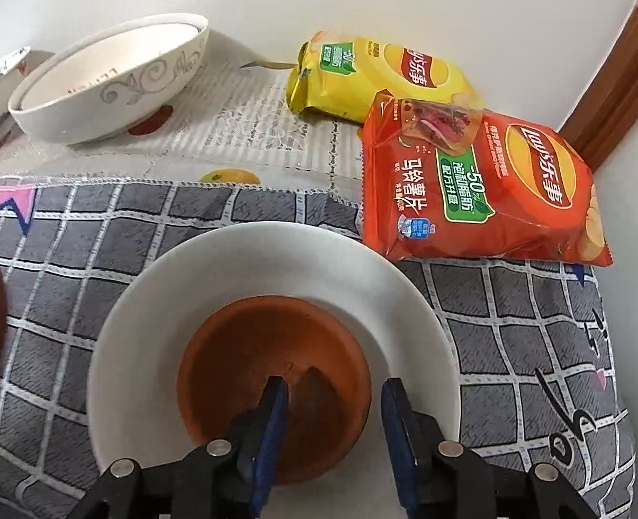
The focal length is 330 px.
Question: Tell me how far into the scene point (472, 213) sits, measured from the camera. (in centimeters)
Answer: 15.6cm

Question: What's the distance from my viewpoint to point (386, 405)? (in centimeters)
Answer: 9.8cm

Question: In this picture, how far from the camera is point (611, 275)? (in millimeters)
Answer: 281mm

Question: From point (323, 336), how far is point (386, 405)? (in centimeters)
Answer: 3.5cm

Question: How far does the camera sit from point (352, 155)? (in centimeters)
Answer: 23.9cm

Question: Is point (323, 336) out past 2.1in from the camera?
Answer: yep

